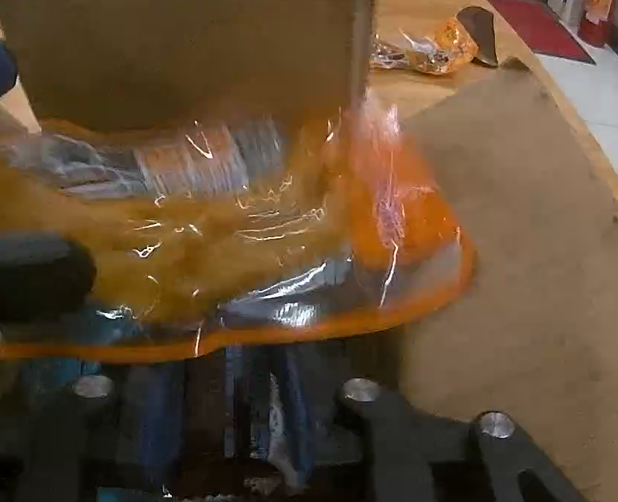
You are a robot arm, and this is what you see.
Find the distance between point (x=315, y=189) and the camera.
From where the picture was taken, point (x=315, y=189) is about 118 millimeters away.
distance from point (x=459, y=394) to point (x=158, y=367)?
In the real scene, point (x=459, y=394) and point (x=158, y=367) are separated by 66 millimeters, point to point.
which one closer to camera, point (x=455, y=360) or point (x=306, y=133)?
Measured from the camera, the closer of point (x=455, y=360) and point (x=306, y=133) is point (x=455, y=360).
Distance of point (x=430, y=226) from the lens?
The z-distance from the camera to point (x=430, y=226) is 120 millimeters.
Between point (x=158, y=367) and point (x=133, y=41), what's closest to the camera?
For point (x=158, y=367) versus point (x=133, y=41), closer to the camera is point (x=158, y=367).
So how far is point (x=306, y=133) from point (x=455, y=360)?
A straight line from point (x=306, y=133) to point (x=455, y=360) would be 77 millimeters long.
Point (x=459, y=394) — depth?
The estimated depth of point (x=459, y=394) from the camera is 99 millimeters.
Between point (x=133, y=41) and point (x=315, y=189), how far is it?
In the real scene, point (x=315, y=189) and point (x=133, y=41) are separated by 82 millimeters, point to point.
